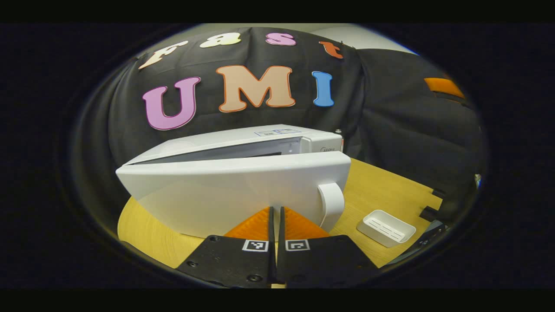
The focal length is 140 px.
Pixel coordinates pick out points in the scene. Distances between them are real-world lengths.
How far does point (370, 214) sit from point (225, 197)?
0.326 metres

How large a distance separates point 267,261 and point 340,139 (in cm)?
24.9

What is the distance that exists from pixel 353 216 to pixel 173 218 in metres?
0.396

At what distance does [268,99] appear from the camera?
586mm

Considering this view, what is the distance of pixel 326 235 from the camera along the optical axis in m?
0.085

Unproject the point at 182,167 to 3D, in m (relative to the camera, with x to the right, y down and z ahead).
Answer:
(-0.103, 0.011, 0.125)

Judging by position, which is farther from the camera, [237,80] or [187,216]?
[237,80]

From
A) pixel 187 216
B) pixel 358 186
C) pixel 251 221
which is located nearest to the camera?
pixel 251 221

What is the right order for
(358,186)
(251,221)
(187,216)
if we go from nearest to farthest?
(251,221) < (187,216) < (358,186)

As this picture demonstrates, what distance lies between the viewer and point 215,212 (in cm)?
14.9

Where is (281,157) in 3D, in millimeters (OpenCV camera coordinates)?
(4, -1, 144)

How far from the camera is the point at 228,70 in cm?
45.5

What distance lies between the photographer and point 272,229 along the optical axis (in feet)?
0.317

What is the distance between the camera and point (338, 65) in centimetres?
62.2

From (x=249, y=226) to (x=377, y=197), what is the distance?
0.432 metres

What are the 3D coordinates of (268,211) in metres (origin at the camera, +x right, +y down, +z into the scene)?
(-0.010, 0.062, 0.135)

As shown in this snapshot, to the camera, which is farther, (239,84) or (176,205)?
(239,84)

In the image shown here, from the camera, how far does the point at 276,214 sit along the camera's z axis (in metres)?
0.155

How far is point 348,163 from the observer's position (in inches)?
5.61

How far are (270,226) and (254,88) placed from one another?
24.20 inches

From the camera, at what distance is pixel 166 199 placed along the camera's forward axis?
5.21 inches

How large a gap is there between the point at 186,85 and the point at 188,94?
4.9 centimetres

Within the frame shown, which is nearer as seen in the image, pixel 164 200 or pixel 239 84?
pixel 164 200
